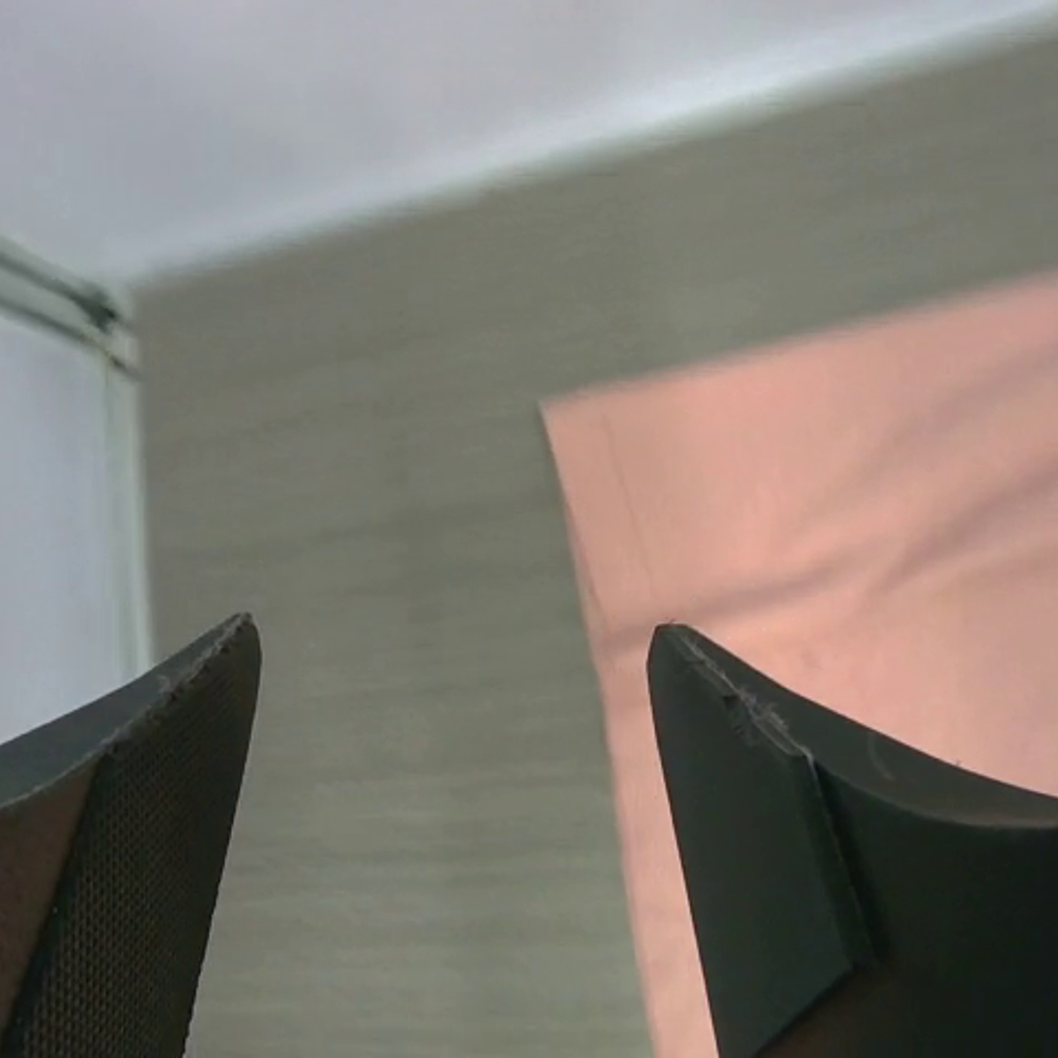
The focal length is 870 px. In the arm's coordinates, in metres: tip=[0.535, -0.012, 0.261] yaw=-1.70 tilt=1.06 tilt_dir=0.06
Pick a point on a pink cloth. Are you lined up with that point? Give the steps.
Pink cloth: at (915, 512)
Where the gripper would land if it went straight down: (640, 655)
Error right in the picture ≈ 0.112 m
Error up in the picture ≈ 0.057 m
Picture right, in the arm's axes = (cos(yaw), sin(yaw)) = (cos(-1.70), sin(-1.70)) = (-0.129, -0.992)
Picture up, in the arm's axes = (-sin(yaw), cos(yaw)) = (0.992, -0.129)
Move = error right × picture right + error up × picture up = 0.112 × (-0.129, -0.992) + 0.057 × (0.992, -0.129) = (0.042, -0.118) m
New position = tip + move = (0.535, -0.012) + (0.042, -0.118) = (0.577, -0.130) m
Length of the move = √(0.042² + (-0.118)²) = 0.125 m
Lined up (within 0.02 m)? 0.125 ≥ 0.02, so no
